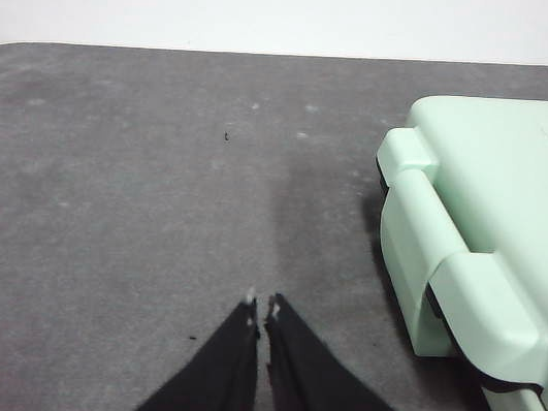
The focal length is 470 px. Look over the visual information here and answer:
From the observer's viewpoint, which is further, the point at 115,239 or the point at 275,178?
the point at 275,178

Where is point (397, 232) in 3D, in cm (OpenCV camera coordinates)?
(6.8, 1.5, 25.8)

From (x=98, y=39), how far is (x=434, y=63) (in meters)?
0.484

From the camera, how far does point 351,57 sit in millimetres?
693

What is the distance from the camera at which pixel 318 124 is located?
1.609 ft

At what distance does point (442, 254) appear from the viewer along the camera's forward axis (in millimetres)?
211

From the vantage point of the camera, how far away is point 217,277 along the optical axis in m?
0.293

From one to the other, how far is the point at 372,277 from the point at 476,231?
0.093 meters

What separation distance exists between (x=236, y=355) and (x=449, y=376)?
19.2cm

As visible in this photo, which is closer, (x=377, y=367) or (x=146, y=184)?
(x=377, y=367)

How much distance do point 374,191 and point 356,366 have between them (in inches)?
6.91

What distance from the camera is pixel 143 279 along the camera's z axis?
0.288 metres

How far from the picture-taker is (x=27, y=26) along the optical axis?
2.105 feet

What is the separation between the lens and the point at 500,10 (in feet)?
2.196

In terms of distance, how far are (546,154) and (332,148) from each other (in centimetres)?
20.8

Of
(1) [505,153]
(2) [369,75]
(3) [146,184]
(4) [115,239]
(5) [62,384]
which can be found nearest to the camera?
(5) [62,384]

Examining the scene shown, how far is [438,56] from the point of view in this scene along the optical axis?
0.702 m

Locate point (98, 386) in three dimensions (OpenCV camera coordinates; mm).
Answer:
(-84, 87, 227)

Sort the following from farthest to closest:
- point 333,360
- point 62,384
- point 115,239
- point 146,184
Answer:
point 146,184, point 115,239, point 62,384, point 333,360

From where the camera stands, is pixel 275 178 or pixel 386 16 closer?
pixel 275 178

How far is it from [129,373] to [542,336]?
0.182m

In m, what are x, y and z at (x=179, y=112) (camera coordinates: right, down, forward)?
(-0.101, -0.099, 0.494)

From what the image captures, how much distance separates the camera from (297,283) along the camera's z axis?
0.293m
